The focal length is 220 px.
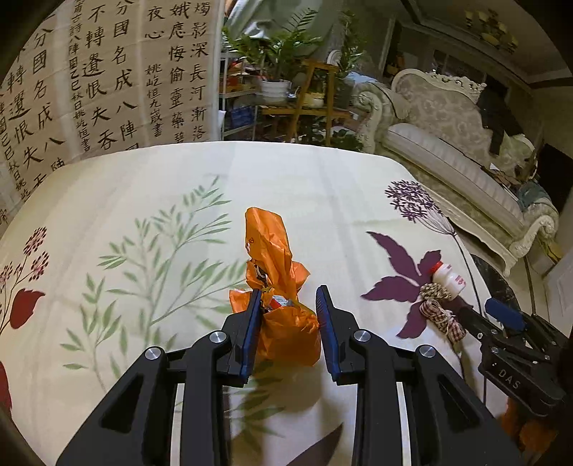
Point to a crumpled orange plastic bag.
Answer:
[279, 323]

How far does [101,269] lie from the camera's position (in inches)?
5.73

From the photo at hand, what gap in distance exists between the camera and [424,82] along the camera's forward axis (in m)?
1.332

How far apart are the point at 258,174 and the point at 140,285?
0.627 ft

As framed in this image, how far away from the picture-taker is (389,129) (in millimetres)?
1254

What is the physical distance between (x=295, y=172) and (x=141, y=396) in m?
0.284

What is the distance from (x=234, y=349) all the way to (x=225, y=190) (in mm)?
201

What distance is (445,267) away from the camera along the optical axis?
17.3cm

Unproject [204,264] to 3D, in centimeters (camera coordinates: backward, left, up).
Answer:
(-17.1, 7.0, -1.9)

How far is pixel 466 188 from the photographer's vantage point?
1.064m

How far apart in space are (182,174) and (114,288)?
172mm

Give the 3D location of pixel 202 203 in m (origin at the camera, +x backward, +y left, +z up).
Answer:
(-0.222, 0.093, 0.041)

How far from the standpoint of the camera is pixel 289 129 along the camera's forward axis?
105.7cm

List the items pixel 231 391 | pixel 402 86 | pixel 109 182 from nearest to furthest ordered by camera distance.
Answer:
pixel 231 391
pixel 109 182
pixel 402 86

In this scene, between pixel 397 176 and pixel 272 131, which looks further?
pixel 272 131

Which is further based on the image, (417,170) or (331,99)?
(417,170)

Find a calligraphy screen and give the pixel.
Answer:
(107, 79)

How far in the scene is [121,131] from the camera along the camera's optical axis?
1.774 feet

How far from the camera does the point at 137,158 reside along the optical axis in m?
0.276
